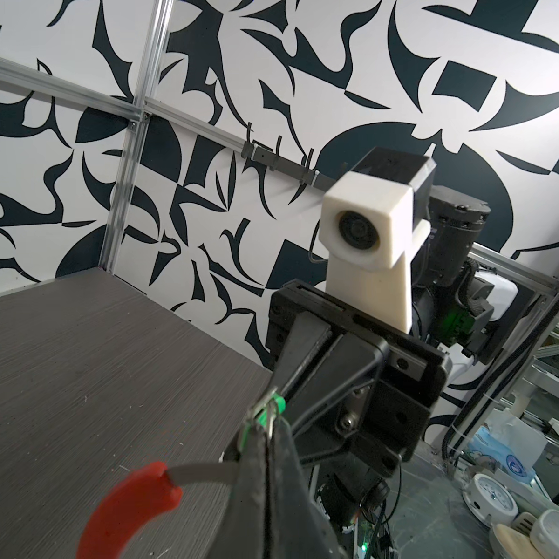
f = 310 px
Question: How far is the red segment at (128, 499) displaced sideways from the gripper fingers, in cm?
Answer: 4.4 left

